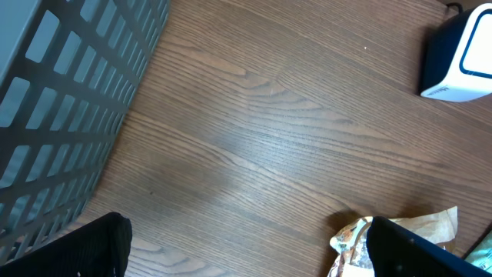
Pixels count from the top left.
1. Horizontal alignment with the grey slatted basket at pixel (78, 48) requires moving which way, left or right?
Left
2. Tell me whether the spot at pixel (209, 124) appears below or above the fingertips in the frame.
Above
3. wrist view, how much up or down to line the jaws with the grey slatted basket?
Up by 0.054 m
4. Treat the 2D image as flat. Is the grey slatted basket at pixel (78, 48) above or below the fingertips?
Above
